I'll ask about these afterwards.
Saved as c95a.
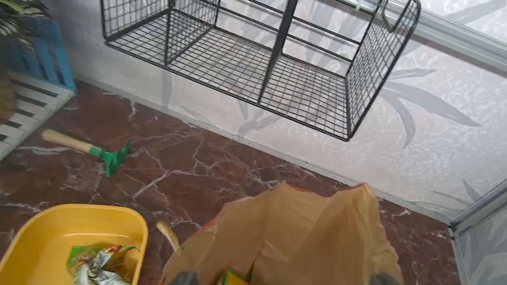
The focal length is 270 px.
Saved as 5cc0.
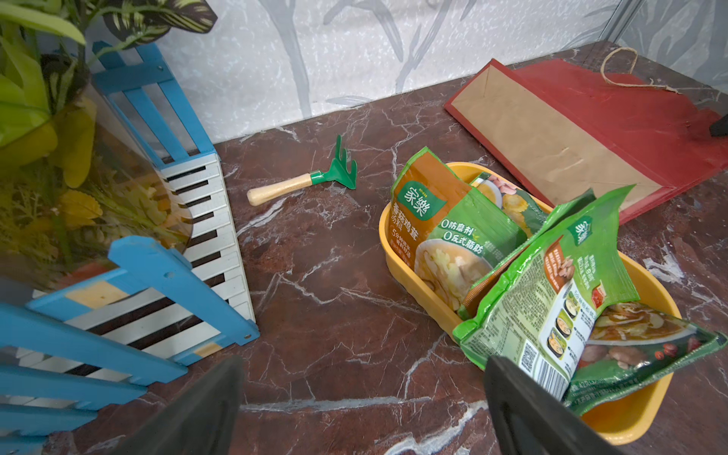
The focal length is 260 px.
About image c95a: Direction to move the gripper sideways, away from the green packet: right.
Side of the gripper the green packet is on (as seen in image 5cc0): right
